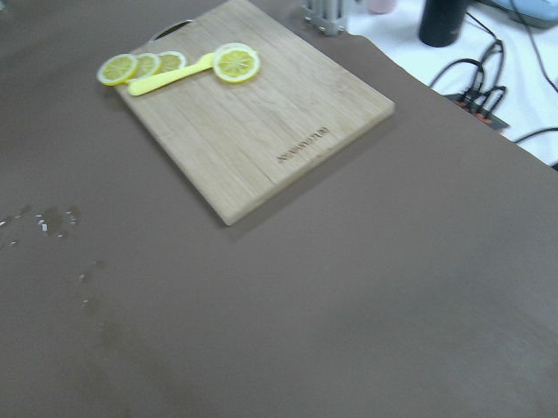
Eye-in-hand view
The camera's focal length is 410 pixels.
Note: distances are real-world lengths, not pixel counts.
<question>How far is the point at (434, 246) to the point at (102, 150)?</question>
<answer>40.2 centimeters.</answer>
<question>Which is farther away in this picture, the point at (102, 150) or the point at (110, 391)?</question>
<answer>The point at (102, 150).</answer>
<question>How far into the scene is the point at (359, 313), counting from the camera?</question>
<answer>36.8 centimeters.</answer>
